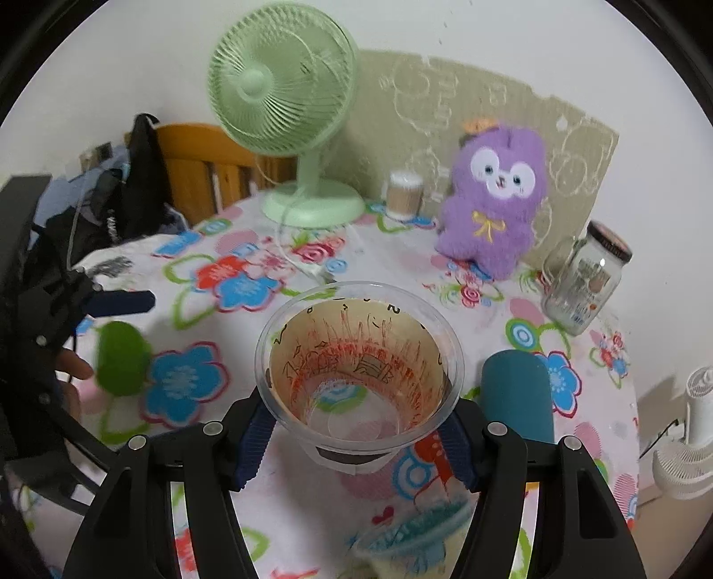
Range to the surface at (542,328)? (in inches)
11.5 inches
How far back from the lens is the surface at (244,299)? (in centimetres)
27.5 centimetres
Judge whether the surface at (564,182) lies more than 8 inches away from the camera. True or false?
true
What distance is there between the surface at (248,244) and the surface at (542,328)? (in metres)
0.404 metres
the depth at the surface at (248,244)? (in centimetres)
34.7 centimetres
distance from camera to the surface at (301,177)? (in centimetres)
40.2 centimetres
